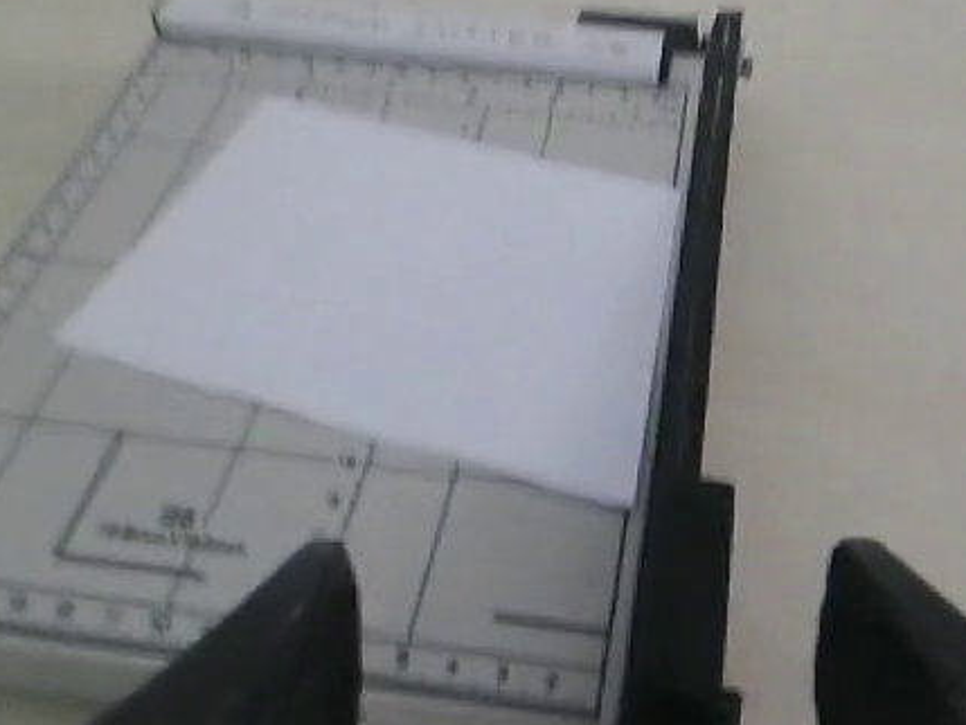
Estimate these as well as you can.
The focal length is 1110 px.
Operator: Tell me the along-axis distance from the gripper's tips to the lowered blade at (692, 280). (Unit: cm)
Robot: 16.2 cm
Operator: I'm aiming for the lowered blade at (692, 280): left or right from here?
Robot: right
